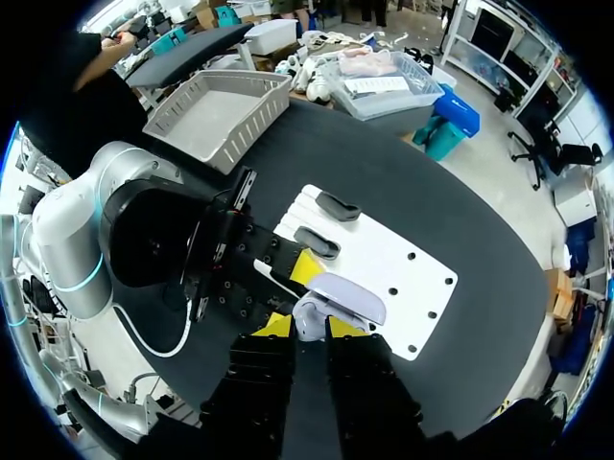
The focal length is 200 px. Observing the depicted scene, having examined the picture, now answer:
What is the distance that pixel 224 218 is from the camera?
0.422ft

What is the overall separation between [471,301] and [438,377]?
146 millimetres

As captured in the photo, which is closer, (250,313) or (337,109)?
(250,313)

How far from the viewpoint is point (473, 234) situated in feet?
0.935

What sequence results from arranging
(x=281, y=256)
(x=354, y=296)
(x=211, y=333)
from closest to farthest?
(x=354, y=296)
(x=281, y=256)
(x=211, y=333)

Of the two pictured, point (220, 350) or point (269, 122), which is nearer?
point (220, 350)

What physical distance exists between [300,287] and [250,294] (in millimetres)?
129

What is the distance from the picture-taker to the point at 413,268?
0.912 feet

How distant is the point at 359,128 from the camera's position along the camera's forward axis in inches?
13.73

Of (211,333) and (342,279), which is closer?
(342,279)

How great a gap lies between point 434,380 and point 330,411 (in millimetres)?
186

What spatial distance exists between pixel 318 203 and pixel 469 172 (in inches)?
58.63

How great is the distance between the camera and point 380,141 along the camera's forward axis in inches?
13.32

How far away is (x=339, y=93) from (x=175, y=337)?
0.719m

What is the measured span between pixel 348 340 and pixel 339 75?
2.781 feet

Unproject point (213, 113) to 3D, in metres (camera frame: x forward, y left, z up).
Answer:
(0.403, 0.252, 0.329)

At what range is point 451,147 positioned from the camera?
0.931m

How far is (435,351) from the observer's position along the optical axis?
25.3 centimetres

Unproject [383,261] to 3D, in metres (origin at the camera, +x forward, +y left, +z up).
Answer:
(0.285, -0.106, -0.030)

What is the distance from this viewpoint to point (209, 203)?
135 millimetres

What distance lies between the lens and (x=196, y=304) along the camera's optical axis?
144 mm

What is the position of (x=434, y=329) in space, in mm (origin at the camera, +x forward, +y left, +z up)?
(261, -199, -143)

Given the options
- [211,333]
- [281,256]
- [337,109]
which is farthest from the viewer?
[337,109]
